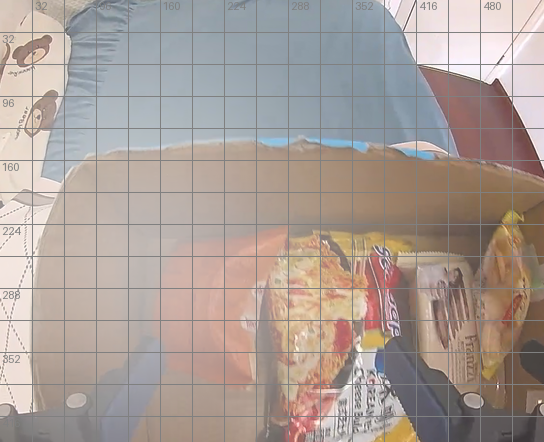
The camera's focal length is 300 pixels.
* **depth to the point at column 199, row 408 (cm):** 16.4
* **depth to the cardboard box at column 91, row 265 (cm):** 12.9
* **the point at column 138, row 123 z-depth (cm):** 69.5
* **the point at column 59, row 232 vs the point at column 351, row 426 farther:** point at column 351, row 426
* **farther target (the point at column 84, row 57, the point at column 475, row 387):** point at column 84, row 57
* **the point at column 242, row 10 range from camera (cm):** 87.7
